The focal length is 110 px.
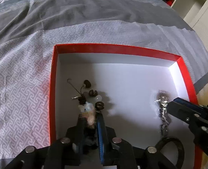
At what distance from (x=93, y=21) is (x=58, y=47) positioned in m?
0.117

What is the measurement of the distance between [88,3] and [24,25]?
0.161 metres

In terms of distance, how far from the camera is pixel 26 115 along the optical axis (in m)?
0.107

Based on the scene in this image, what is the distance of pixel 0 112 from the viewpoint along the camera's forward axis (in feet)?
0.312

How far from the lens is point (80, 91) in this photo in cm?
13.5

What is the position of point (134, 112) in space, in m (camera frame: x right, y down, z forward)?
(0.041, 0.036, 0.145)

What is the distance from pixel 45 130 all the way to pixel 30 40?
0.140 m

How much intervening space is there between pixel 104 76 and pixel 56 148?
0.109m

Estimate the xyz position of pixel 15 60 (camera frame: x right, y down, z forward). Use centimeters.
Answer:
(-12.7, -3.7, 12.9)

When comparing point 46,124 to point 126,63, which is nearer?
point 46,124

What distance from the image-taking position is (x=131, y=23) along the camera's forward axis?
8.83 inches

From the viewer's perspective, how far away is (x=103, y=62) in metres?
0.160

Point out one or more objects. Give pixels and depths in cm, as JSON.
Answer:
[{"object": "bedspread", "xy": [13, 65], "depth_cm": 12.5}, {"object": "red box", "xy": [52, 92], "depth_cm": 9.6}]

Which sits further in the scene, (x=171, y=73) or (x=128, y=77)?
(x=171, y=73)

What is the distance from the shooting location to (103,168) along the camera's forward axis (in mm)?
107

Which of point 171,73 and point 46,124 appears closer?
point 46,124

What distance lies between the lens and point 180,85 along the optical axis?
0.581 ft

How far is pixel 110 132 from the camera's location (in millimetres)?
92
